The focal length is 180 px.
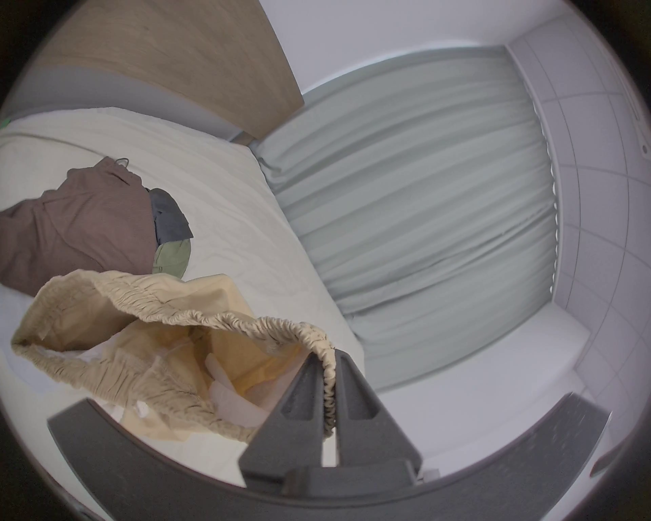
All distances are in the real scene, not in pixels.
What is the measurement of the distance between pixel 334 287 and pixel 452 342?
4.535 feet

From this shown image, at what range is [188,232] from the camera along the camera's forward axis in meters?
0.36

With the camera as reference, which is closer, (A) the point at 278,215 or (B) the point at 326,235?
(A) the point at 278,215

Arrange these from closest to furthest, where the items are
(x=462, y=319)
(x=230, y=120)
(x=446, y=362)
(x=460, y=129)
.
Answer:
(x=230, y=120), (x=460, y=129), (x=462, y=319), (x=446, y=362)

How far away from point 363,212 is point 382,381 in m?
1.82

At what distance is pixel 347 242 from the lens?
1.26 metres

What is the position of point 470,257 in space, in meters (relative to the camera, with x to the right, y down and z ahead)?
(1.138, -0.023, 1.132)

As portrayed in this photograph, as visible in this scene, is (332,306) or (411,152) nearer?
(411,152)

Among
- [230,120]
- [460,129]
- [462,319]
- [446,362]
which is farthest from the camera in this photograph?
[446,362]

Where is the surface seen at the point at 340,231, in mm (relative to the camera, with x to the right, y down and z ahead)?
(111, -207, 1237)

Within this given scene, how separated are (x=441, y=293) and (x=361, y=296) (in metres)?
0.69

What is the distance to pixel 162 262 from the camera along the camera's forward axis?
0.28 m

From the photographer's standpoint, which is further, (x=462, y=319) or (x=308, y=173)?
(x=462, y=319)

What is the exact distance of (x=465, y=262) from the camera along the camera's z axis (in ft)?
3.77

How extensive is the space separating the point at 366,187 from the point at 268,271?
826 mm

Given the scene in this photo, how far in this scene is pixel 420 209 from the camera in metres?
1.11

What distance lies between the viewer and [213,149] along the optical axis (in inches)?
24.42

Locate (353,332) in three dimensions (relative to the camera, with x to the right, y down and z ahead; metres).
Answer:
(0.251, 0.649, 1.509)

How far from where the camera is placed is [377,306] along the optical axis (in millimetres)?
1466

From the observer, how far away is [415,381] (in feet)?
5.38

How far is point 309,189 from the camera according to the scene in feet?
3.79

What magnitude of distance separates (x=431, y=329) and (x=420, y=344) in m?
0.20

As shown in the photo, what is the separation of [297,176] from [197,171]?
733 millimetres
